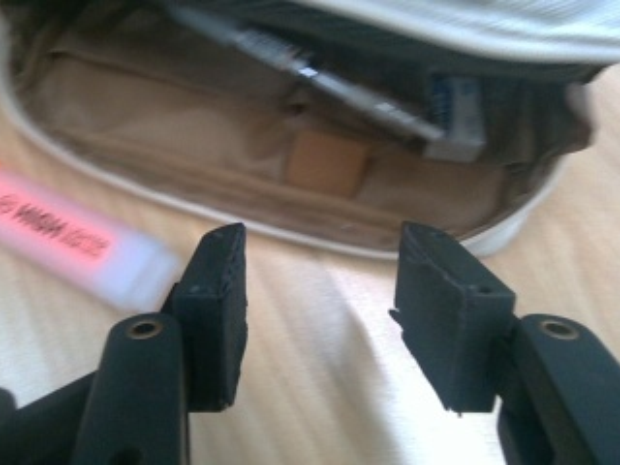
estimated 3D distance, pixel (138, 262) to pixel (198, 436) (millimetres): 59
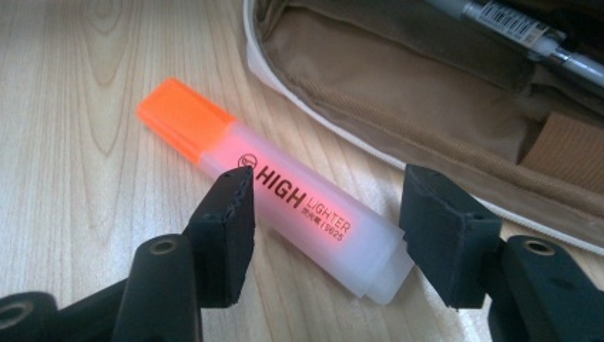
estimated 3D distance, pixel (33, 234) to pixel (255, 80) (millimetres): 111
